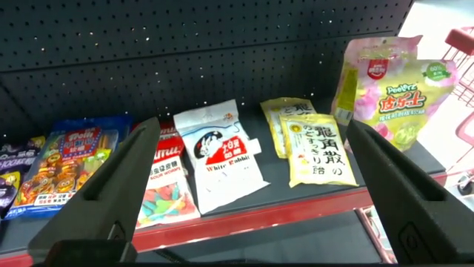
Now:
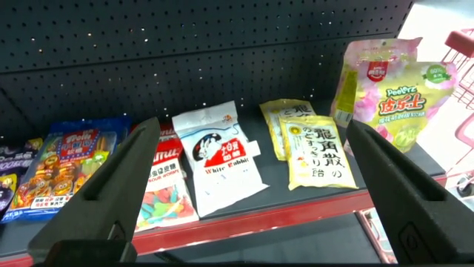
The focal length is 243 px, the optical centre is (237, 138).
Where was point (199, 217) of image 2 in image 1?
[200, 214]
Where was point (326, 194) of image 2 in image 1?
[326, 192]
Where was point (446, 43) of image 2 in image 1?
[446, 41]
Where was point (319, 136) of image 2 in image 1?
[320, 134]
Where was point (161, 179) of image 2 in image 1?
[162, 176]
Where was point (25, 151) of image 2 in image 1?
[28, 149]
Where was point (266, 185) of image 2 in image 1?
[267, 183]
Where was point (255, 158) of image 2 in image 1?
[255, 155]
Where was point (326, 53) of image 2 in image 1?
[327, 52]
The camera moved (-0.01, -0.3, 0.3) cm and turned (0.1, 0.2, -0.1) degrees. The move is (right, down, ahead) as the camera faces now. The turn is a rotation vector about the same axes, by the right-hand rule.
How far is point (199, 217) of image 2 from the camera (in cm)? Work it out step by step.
Match in image 1: (200, 214)
Lens distortion: small
Corrected for the turn = (200, 214) rotated by (-0.1, -0.2, 0.1) degrees = (199, 214)
Parallax in y = 214 - 217 = -3 px, too small to triangulate
Depth ≈ 44.3 cm
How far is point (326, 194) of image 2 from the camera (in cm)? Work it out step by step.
Match in image 1: (326, 192)
Lens distortion: small
Corrected for the turn = (326, 192) rotated by (-0.1, -0.2, 0.1) degrees = (325, 193)
Parallax in x = 325 - 326 = -1 px, too small to triangulate
Depth ≈ 46.9 cm
